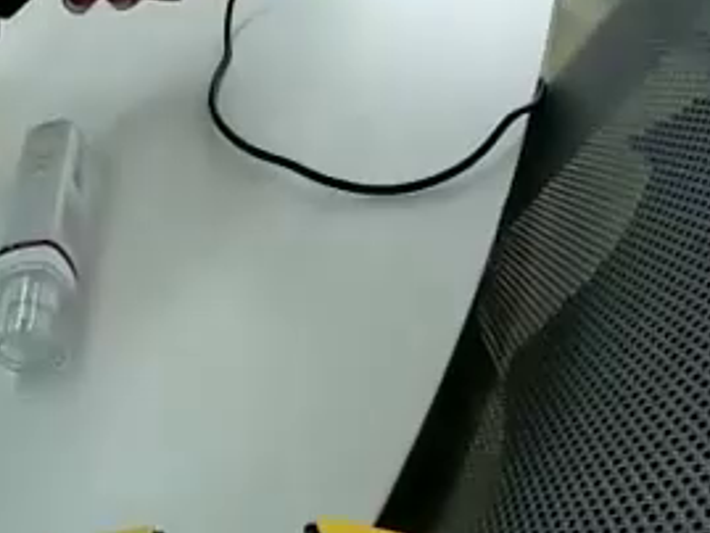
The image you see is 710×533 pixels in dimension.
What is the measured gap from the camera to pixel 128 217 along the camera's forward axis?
22.7 cm

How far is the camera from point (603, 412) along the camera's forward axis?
0.151 m

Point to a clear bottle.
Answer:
[35, 244]

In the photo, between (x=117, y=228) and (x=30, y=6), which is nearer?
(x=117, y=228)

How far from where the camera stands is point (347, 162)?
0.245m

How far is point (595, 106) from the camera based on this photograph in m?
0.234

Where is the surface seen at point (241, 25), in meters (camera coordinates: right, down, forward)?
(-0.067, -0.155, 0.329)

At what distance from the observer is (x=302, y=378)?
182 mm

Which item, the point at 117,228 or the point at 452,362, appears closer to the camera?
the point at 452,362

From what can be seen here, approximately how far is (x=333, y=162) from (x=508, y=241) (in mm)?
84

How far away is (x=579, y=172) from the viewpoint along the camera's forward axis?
0.224 m

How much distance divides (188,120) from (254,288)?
0.115 metres

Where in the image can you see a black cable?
[362,188]

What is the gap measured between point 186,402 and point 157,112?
0.169 metres

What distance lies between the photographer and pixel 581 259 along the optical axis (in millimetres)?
195

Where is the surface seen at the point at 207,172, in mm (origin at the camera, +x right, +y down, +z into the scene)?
(-66, -43, 243)

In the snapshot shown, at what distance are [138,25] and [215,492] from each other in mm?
319

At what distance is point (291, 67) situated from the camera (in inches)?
11.58
